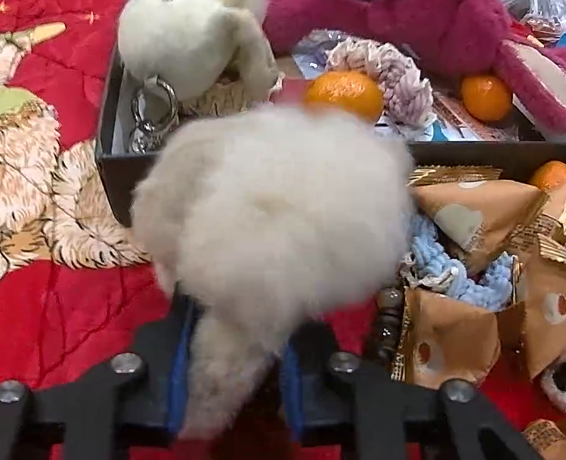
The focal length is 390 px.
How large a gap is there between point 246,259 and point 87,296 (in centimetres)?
7.7

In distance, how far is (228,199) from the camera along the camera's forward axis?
0.085 metres

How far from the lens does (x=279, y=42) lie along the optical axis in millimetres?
228

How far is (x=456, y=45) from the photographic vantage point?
0.682 feet

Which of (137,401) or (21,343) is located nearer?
(137,401)

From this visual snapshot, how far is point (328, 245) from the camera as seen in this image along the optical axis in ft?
0.291

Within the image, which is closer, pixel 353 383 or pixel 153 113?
pixel 353 383

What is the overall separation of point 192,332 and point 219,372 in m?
0.012

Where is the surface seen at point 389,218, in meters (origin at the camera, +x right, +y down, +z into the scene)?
(0.027, -0.003, 0.094)

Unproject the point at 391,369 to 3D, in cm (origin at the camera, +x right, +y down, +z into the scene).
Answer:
(3.8, 4.9, 12.5)

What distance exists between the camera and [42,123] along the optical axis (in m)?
0.173

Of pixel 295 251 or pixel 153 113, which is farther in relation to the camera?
pixel 153 113

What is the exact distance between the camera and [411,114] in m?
0.179

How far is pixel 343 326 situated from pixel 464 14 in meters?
0.195

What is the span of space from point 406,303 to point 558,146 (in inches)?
5.45

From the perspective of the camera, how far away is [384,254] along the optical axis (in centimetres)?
9.3

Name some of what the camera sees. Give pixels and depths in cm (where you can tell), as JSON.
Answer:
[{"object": "fluffy white plush", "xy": [271, 220], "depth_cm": 8.6}, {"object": "keyring", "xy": [151, 121]}, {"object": "magenta plush bear", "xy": [420, 2], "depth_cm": 19.5}, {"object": "dark box", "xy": [110, 146]}]

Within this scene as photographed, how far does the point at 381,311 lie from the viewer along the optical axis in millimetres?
140
